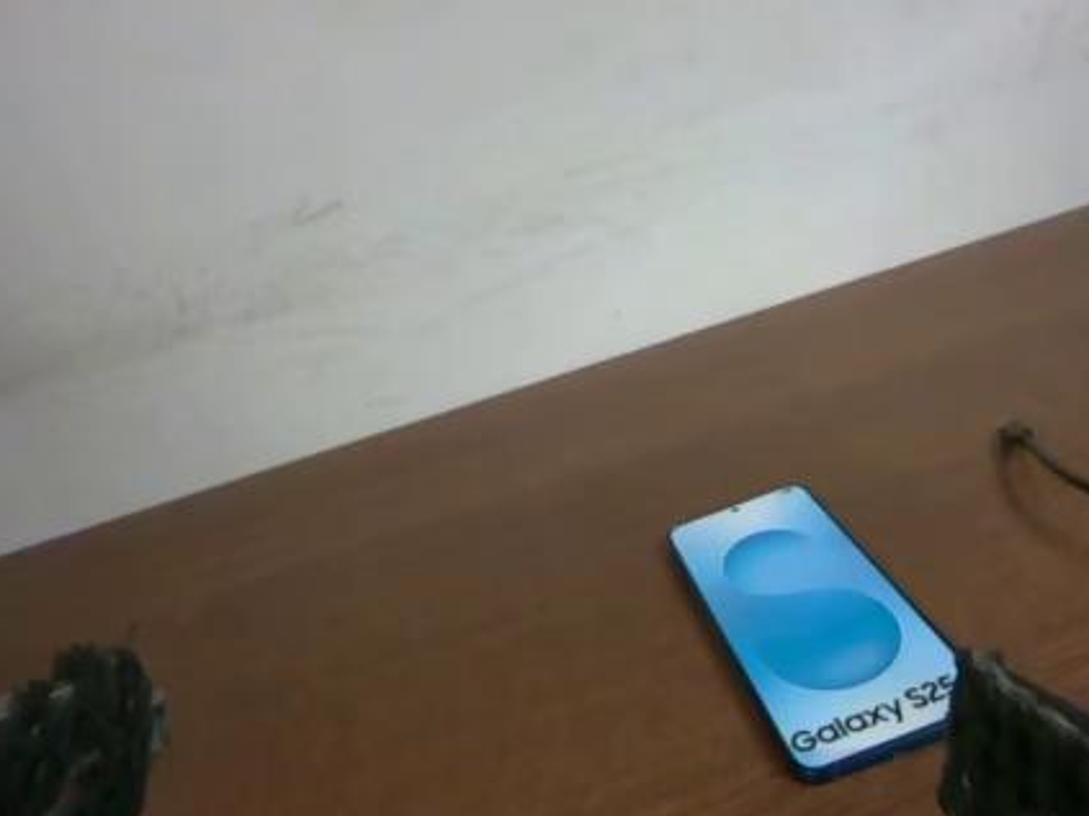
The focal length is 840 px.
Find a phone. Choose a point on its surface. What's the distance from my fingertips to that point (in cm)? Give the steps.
Where the fingertips would meet: pixel (557, 699), depth ≈ 9.5 cm
Phone: pixel (835, 644), depth ≈ 33.0 cm
Ahead = object depth - fingertip depth = 33.0 - 9.5 = 23.5 cm
Right of the fingertips ≈ 10.8 cm
Down from the fingertips ≈ 6.2 cm
Straight-line distance = √(ahead² + right² + down²) = √(23.5² + 10.8² + 6.2²) = 26.6 cm
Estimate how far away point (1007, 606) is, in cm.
33.3
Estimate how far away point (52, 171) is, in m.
0.533
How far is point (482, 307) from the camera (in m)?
0.620
